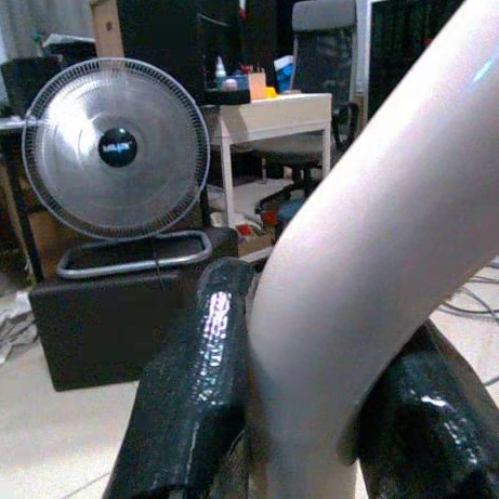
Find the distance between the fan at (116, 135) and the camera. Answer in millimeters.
992 mm

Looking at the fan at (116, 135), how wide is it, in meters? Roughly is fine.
0.41 m

